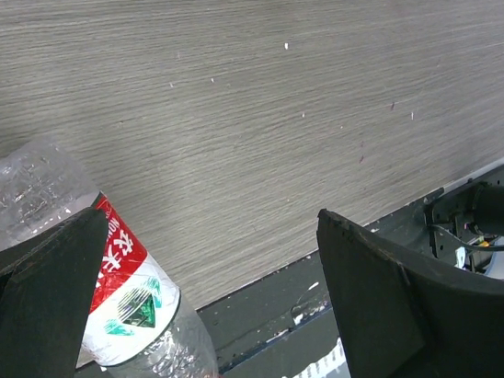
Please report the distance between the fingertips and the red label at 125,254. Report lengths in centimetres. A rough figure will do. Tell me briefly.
Estimated at 8 cm.
